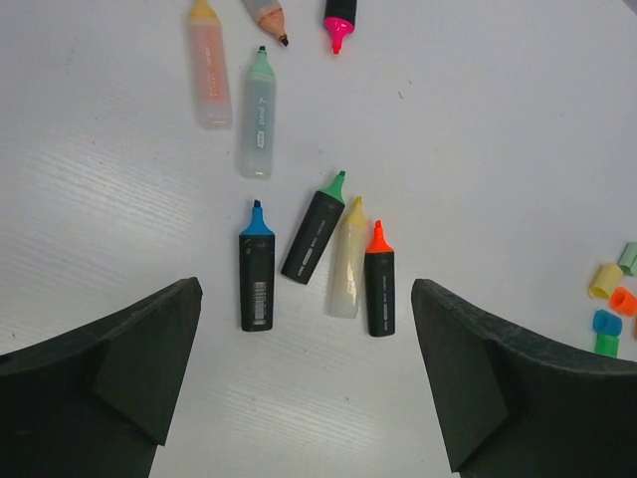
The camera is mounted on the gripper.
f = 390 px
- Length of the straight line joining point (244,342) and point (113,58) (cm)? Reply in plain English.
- My estimate is 22.2 centimeters.
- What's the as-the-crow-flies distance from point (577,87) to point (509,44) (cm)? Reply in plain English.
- The distance is about 11.2 centimeters.
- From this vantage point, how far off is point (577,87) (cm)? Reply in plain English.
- Approximately 45.2 centimeters.
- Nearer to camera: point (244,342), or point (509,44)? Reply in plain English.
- It looks like point (244,342) is nearer.
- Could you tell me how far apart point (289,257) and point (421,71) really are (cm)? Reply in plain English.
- That's roughly 22.1 centimeters.
